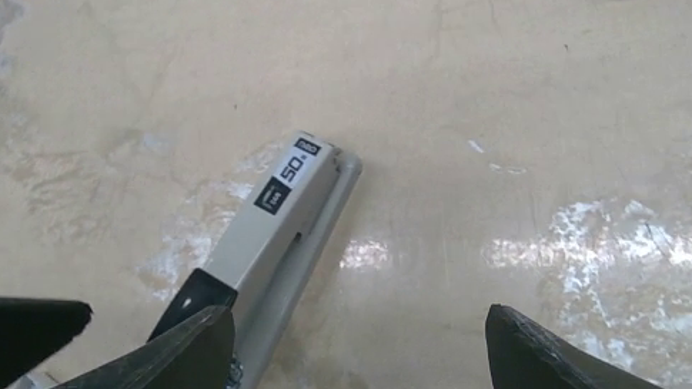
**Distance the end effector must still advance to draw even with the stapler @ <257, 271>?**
Close to 7.5 centimeters.

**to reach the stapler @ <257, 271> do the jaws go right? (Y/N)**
N

